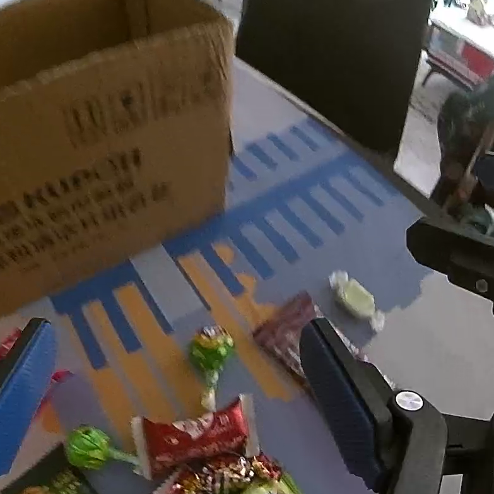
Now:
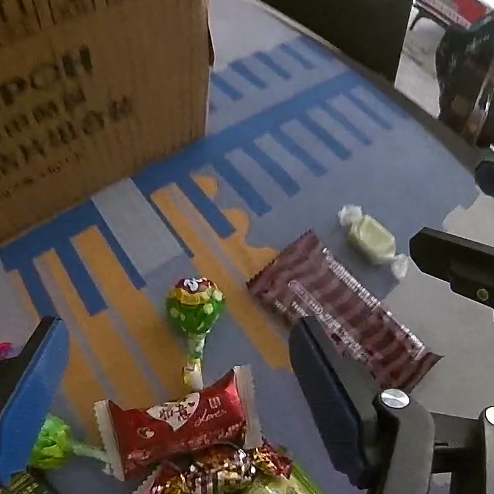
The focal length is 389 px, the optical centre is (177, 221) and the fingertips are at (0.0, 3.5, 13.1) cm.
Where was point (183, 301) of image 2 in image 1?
[203, 344]
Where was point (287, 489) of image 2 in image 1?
[277, 490]
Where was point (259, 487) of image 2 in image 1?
[256, 487]
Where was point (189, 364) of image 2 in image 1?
[205, 392]
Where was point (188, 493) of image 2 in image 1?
[201, 489]
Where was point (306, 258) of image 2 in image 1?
[300, 314]
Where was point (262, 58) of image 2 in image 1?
[274, 140]
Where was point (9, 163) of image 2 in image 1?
[71, 231]
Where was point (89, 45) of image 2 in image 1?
[139, 147]
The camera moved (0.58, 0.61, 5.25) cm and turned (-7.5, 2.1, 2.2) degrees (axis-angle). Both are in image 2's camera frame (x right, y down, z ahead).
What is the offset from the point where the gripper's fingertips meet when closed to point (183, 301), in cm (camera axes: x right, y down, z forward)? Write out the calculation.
Same point in image 1: (203, 344)
Lens distortion: too large to triangulate
Estimated depth ≈ 15.7 cm
Right of the camera = (x - centre x) * depth / focal length = (183 - 177) * 15.7 / 389 = 0.2 cm
Down from the camera = (y - centre y) * depth / focal length = (301 - 221) * 15.7 / 389 = 3.2 cm
Offset = (right, down, depth) - fingertips = (0.2, 3.2, 15.7) - (0.0, 3.5, 13.1) = (0.2, -0.3, 2.6) cm
If I closed now, would that point be between the fingertips? no
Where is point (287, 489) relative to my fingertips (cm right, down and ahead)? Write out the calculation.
Same point in image 1: (277, 490)
Lens distortion: too large to triangulate
Estimated depth ≈ 12.2 cm
Right of the camera ≈ 4.3 cm
Down from the camera ≈ 10.5 cm
Offset = (right, down, depth) - fingertips = (4.3, 10.5, 12.2) - (0.0, 3.5, 13.1) = (4.3, 7.0, -0.9) cm
If I closed now, would that point be between the fingertips? no
